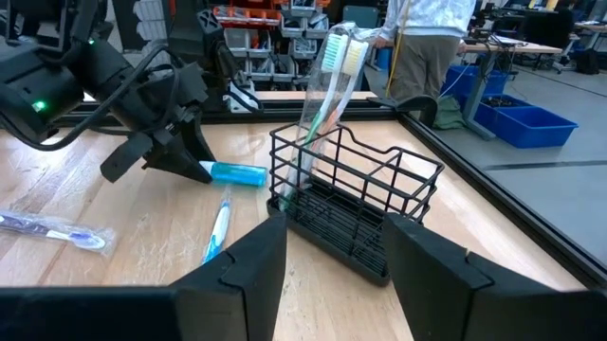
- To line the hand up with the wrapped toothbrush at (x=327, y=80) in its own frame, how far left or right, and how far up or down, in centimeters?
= right by 0.8, then up by 3.8
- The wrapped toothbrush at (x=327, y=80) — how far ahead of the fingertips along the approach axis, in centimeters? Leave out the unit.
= 17.9
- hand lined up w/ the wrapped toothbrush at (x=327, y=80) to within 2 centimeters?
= No
